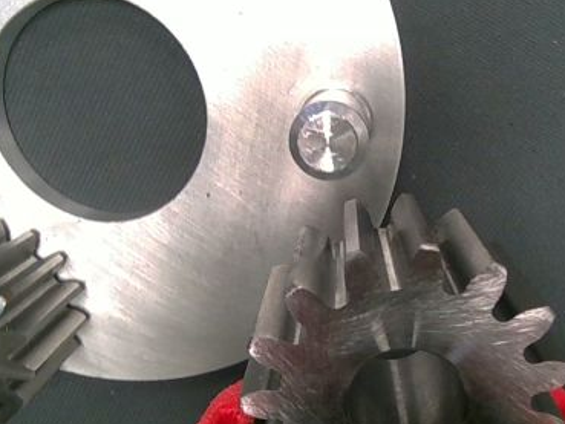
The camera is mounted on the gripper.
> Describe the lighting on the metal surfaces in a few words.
Bright, with shiny reflections
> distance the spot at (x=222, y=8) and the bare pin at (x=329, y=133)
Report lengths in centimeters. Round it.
Somewhere around 3 centimetres.
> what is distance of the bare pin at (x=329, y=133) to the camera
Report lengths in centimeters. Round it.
Close to 13 centimetres.
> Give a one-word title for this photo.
Gears
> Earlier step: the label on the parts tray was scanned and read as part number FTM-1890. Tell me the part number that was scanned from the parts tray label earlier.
FTM-1890
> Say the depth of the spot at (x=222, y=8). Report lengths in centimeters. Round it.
About 13 centimetres.
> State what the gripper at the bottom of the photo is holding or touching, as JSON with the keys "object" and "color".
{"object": "gear", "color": "silver"}
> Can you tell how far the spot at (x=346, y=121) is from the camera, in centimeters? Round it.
13 centimetres.
